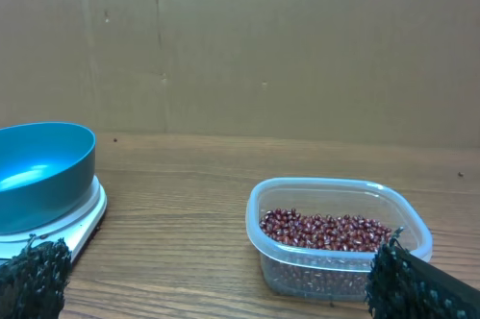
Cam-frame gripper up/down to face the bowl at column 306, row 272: Down
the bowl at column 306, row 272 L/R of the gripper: Right
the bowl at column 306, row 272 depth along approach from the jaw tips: 121 millimetres
